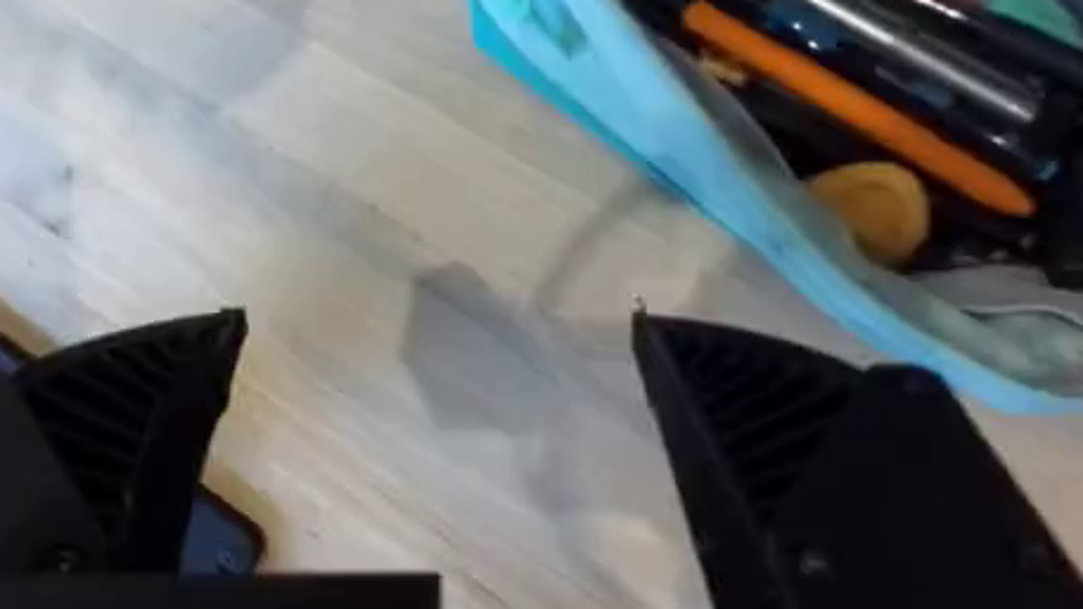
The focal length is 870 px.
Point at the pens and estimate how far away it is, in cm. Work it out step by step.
Location: (859, 112)
Opposite edges: (685, 9), (1031, 210)
Span in the image = sqrt((1031 - 685)^2 + (210 - 9)^2) = 400 px
Real span ≈ 11.4 cm
Distance = focal length * real span / span in the image = 870 * 11.4 / 400 = 24.8 cm
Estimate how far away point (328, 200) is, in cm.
35.8
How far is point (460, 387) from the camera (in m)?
0.346
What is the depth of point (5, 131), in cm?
41.2
